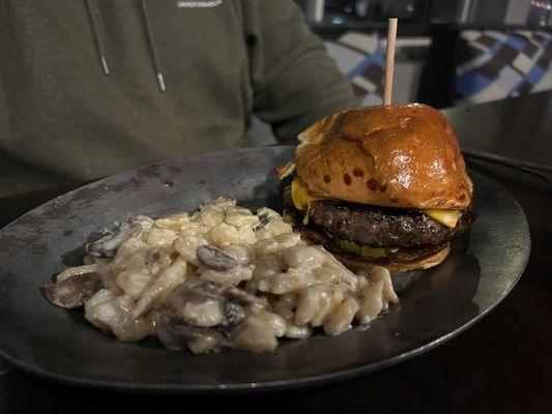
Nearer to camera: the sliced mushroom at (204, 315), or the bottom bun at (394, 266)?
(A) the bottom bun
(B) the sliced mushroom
(B) the sliced mushroom
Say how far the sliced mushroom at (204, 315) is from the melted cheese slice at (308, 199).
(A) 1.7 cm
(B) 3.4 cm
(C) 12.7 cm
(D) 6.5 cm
(C) 12.7 cm
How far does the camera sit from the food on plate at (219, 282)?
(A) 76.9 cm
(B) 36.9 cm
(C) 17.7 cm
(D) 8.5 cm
(B) 36.9 cm
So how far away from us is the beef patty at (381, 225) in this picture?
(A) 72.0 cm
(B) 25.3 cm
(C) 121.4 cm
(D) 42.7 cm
(D) 42.7 cm
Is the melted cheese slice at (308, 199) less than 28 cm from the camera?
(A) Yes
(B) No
(B) No
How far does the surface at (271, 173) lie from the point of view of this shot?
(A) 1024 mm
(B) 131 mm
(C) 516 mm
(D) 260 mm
(C) 516 mm
